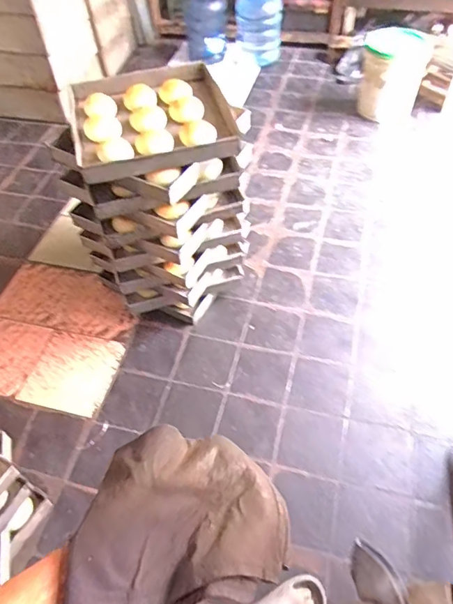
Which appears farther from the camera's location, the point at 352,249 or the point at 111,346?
the point at 352,249

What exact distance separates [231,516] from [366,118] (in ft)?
8.05

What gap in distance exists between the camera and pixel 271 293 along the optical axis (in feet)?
6.21

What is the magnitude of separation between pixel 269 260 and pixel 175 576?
1.62 metres

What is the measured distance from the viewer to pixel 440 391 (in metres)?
1.63

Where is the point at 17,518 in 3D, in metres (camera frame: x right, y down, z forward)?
(-0.579, 0.598, 1.297)

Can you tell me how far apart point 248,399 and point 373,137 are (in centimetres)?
159.8

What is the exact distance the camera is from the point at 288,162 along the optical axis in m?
2.40

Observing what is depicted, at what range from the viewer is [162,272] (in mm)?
1635

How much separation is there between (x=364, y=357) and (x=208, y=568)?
1.41 m

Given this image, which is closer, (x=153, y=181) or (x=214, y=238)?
(x=153, y=181)

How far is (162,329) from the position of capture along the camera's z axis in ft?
5.85

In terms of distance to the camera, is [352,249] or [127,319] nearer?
[127,319]

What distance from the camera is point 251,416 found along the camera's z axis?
5.110 feet

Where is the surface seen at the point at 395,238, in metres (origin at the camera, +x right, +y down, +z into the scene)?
(0.742, -0.277, 2.059)

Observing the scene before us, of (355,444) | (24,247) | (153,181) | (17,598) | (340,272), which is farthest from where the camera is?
(24,247)

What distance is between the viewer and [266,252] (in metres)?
2.04

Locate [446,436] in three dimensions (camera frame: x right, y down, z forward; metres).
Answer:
(0.698, 0.426, 1.489)

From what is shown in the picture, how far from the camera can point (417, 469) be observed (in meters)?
1.44

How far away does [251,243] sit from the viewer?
6.660 feet

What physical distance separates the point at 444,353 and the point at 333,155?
116.4 cm

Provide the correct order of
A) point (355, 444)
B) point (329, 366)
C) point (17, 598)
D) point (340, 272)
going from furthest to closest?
1. point (340, 272)
2. point (329, 366)
3. point (355, 444)
4. point (17, 598)

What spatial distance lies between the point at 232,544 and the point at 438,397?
4.495 ft
